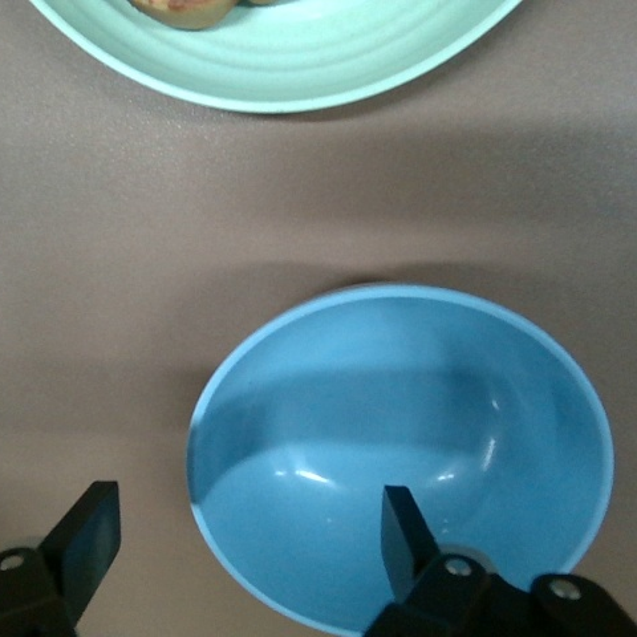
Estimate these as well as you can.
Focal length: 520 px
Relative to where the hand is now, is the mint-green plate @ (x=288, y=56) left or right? right
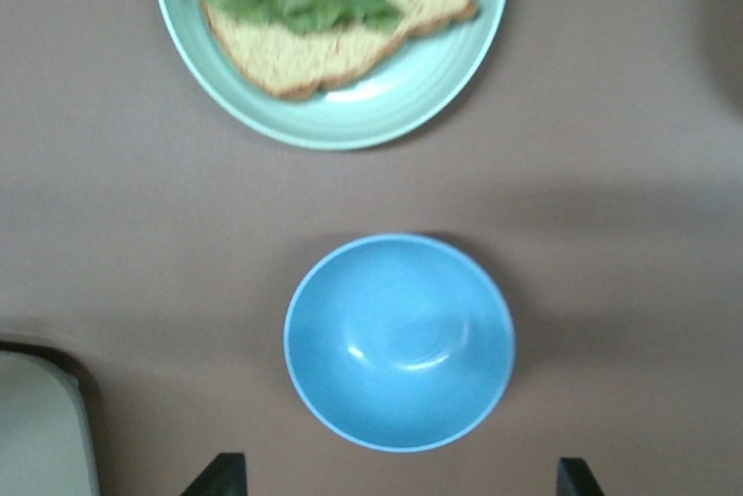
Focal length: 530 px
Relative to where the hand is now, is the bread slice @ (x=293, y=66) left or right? left
